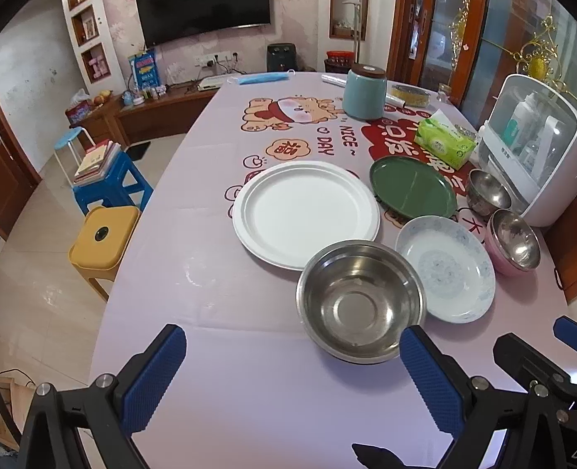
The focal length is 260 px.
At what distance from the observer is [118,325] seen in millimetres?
294

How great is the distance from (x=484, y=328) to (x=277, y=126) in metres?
0.584

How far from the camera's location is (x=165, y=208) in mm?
426

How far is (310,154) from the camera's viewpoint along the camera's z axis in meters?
0.501

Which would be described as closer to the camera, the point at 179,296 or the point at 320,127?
the point at 179,296

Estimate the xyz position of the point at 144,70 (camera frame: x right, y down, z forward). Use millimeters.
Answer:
(-1279, -1499, 1674)

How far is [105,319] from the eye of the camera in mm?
298

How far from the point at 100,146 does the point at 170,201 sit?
0.975 m

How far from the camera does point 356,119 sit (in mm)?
597

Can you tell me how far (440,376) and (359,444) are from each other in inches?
8.93

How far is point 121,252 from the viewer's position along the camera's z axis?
0.746m

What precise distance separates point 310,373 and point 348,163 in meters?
0.387

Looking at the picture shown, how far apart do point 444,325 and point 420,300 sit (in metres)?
0.078

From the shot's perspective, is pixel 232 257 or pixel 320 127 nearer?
pixel 232 257

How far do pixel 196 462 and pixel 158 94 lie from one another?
7.813 feet

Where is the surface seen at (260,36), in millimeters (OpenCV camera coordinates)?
(-225, -1613, 1604)

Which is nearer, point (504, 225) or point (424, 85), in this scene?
point (504, 225)

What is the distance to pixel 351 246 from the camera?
30.9 centimetres

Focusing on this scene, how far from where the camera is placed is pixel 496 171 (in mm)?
424

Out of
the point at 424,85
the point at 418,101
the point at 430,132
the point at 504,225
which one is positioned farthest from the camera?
the point at 424,85

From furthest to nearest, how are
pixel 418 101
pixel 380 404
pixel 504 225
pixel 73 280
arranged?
pixel 73 280 > pixel 418 101 > pixel 504 225 > pixel 380 404

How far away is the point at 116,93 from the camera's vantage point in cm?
175.3

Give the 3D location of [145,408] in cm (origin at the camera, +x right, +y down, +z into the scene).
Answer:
(-5.0, 5.9, 6.3)
